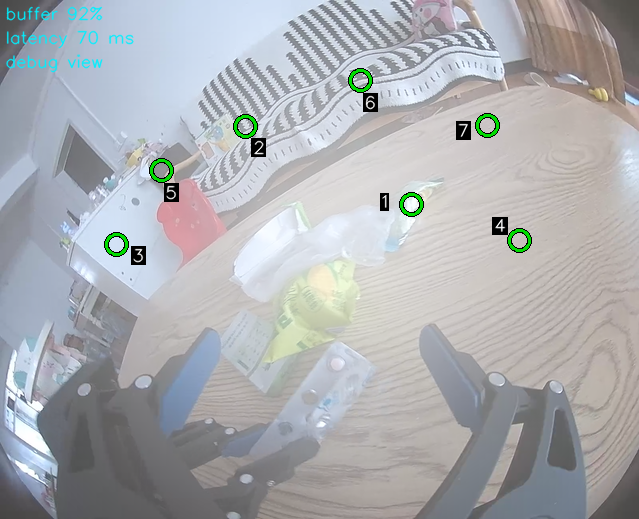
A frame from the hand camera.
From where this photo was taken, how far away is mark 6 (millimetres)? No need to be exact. 690 millimeters.
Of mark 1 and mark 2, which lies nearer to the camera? Mark 1.
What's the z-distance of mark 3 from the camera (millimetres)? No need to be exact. 1061 millimeters.
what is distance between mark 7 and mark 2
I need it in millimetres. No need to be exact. 1361 millimeters.
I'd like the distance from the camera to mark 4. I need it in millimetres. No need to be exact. 140 millimeters.
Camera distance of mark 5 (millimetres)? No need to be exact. 1359 millimeters.
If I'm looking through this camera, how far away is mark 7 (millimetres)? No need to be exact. 226 millimeters.
